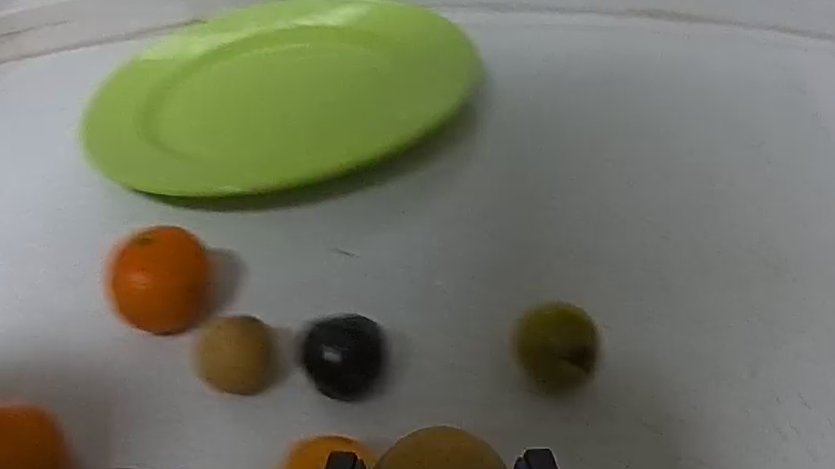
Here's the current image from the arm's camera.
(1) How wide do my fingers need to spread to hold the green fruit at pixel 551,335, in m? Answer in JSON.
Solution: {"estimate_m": 0.026}
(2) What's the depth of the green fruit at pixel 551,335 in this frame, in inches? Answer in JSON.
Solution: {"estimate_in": 7.7}
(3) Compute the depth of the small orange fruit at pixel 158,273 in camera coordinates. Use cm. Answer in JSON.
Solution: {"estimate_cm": 21.4}
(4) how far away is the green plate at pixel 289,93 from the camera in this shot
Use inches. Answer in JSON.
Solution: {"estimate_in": 13.6}
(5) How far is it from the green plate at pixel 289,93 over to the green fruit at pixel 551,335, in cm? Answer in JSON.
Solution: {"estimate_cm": 22.4}
